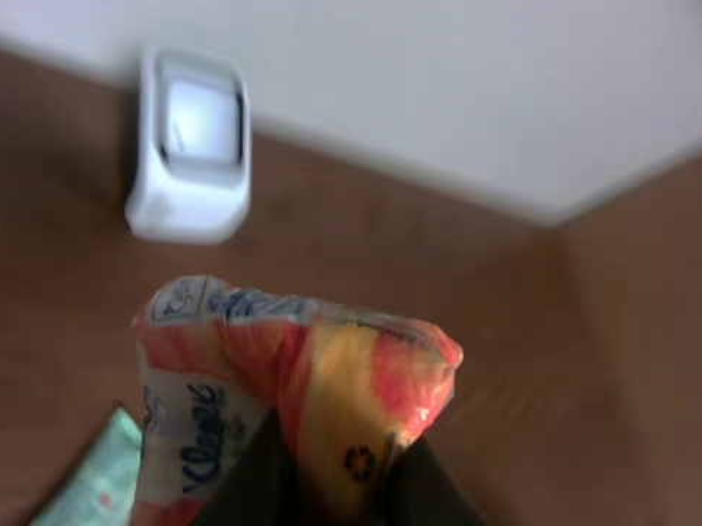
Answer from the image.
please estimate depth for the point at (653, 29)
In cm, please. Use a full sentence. The point at (653, 29) is at a depth of 51.7cm.
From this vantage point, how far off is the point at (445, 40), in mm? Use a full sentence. The camera is separated from the point at (445, 40) by 463mm.
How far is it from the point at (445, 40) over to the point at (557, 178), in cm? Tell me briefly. Straight-line distance, the point at (445, 40) to the point at (557, 178): 42.4cm.
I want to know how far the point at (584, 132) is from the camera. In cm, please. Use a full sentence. Relative to the camera, the point at (584, 132) sits at a depth of 67.7cm.
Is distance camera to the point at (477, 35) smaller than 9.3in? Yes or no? no
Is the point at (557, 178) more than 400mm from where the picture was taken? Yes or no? yes
